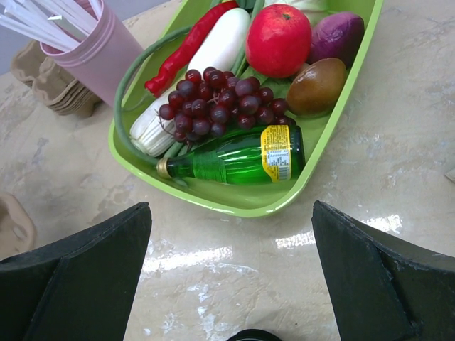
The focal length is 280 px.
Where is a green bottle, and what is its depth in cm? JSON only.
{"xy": [264, 154], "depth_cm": 30.2}
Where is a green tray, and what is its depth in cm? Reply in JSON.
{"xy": [245, 202], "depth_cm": 35.4}
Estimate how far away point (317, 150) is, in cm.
27.1
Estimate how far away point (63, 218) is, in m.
0.45
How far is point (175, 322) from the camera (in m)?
0.34
